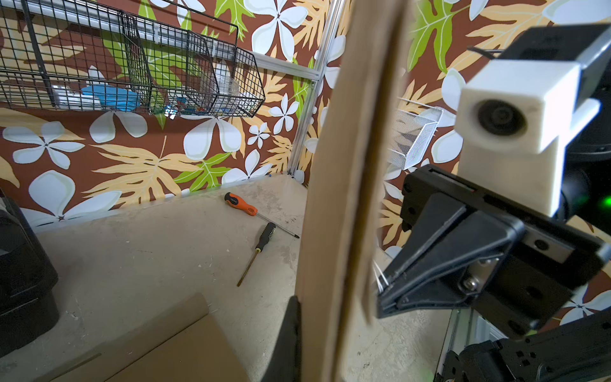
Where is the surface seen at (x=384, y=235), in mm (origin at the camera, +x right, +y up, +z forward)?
(291, -160, 764)

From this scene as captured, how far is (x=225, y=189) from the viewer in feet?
2.368

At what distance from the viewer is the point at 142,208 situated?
56.1 centimetres

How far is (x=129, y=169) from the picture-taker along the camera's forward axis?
21.10 inches

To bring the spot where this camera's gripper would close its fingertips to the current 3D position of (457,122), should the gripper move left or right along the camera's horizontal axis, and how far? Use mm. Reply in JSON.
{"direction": "right", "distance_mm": 78}

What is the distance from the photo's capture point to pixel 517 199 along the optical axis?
4.96 inches

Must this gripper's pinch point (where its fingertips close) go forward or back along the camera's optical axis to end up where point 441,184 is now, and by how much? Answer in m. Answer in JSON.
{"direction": "forward", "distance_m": 0.052}

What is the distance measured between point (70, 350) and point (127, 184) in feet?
1.139

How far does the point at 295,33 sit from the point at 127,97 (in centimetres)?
51.7

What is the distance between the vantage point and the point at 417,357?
45.6 centimetres

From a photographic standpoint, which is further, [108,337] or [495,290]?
[108,337]

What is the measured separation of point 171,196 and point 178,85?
307 millimetres

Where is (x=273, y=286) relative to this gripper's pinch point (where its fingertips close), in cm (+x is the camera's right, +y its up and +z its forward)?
(-6.9, -16.0, 39.1)

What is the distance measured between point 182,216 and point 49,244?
9.23 inches

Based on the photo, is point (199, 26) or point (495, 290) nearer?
point (495, 290)

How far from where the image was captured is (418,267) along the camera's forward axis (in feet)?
0.381

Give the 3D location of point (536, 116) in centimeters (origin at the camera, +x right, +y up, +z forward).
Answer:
(8.7, 2.5, 8.0)

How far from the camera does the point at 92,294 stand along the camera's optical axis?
374 mm

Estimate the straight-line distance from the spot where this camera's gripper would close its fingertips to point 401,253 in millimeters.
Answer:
65

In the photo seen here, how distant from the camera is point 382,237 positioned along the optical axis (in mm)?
772

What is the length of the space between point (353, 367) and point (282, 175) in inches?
25.65

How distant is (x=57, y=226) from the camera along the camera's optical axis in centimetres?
45.8

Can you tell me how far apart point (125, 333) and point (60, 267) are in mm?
186

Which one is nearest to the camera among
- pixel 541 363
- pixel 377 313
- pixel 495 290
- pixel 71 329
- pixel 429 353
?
pixel 377 313

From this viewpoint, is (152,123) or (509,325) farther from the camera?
(152,123)

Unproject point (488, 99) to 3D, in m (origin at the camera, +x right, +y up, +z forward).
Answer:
(0.078, 0.035, 0.090)

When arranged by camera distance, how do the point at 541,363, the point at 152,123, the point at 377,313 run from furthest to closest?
the point at 152,123 → the point at 541,363 → the point at 377,313
